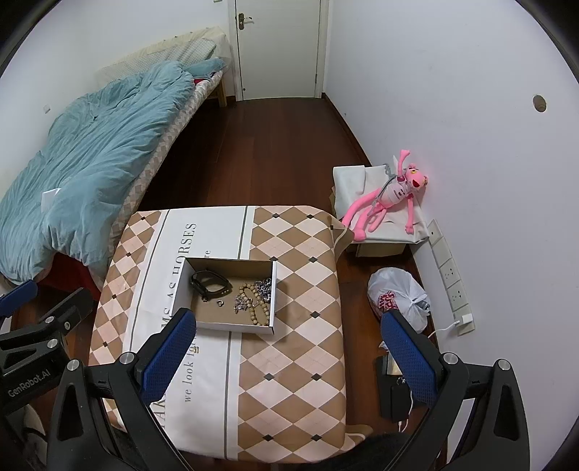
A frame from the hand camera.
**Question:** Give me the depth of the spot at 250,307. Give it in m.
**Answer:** The spot at 250,307 lies at roughly 0.409 meters from the camera.

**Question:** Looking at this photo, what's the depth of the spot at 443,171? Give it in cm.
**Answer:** The spot at 443,171 is at a depth of 61.9 centimeters.

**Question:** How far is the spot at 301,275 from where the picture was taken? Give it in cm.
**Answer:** The spot at 301,275 appears at a camera distance of 45.5 centimeters.

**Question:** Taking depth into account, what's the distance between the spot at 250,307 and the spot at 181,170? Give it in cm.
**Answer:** The spot at 250,307 and the spot at 181,170 sit about 131.4 centimeters from each other.

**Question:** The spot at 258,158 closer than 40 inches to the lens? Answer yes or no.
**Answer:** no

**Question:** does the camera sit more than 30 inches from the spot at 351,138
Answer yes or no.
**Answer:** yes

